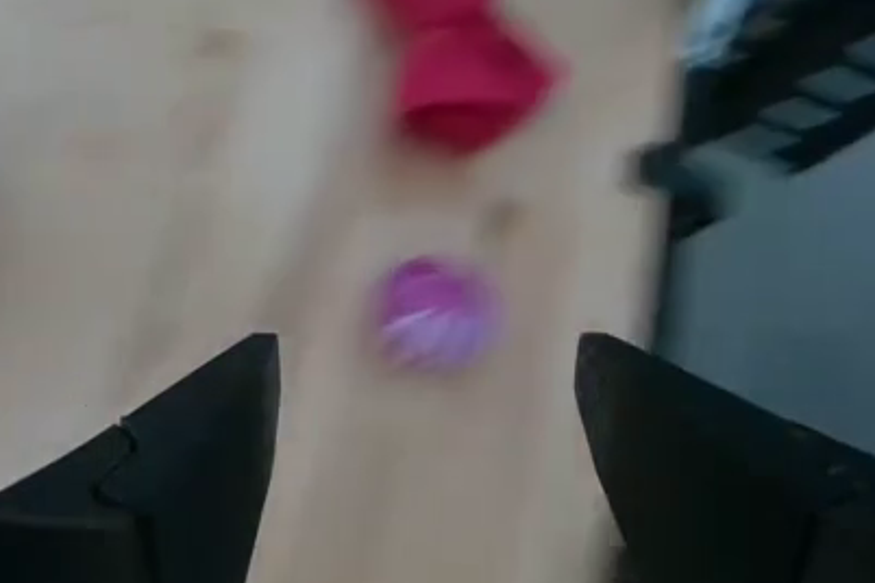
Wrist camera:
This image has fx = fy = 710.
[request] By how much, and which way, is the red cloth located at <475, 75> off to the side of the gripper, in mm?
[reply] right 40 millimeters
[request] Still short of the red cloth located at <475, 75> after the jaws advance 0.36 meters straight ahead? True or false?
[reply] false
